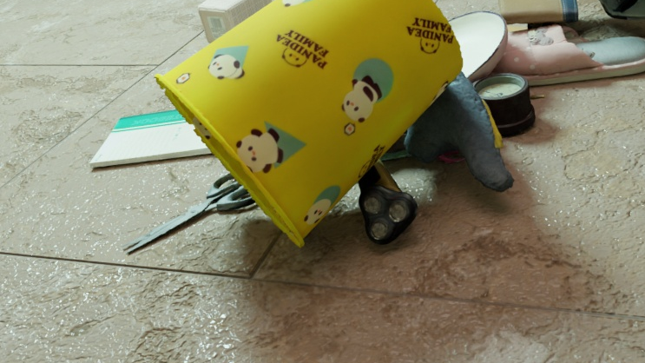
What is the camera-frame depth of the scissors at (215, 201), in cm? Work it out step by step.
Edges: (123, 250), (254, 200)
Physical size parallel to the image plane ≈ 16.4 cm
Size in the image = sqrt((254 - 123)^2 + (250 - 200)^2) = 140 px
Focal length ≈ 800 px
Depth = focal length * physical size / size in the image = 800 * 16.4 / 140 = 93.7 cm
